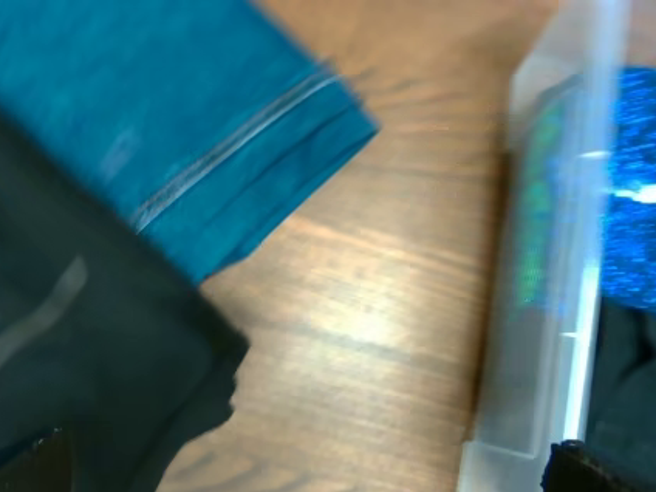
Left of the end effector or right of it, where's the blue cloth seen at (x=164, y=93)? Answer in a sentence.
With respect to the fingers, the blue cloth seen at (x=164, y=93) is located on the left.
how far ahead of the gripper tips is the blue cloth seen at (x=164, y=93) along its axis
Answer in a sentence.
The fingertips would draw even with the blue cloth seen at (x=164, y=93) after a forward move of 23.9 cm.
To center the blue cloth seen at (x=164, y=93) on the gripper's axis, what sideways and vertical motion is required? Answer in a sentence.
The sideways and vertical offset from the gripper's axis to the blue cloth seen at (x=164, y=93) is 8.6 cm left and 4.1 cm up.
